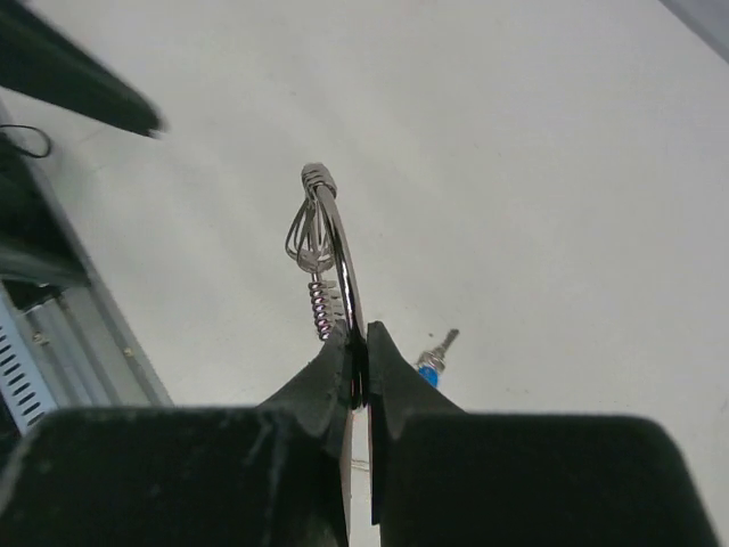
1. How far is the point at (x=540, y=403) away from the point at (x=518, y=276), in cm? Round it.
Somewhere around 12 centimeters.
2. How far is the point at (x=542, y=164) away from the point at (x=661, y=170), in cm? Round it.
Somewhere around 13 centimeters.
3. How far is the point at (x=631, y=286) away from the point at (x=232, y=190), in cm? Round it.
Somewhere around 42 centimeters.
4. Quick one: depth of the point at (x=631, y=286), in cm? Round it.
44 centimeters.
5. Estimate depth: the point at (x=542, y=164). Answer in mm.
The point at (x=542, y=164) sits about 472 millimeters away.
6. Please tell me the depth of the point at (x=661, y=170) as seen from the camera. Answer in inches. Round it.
About 19 inches.
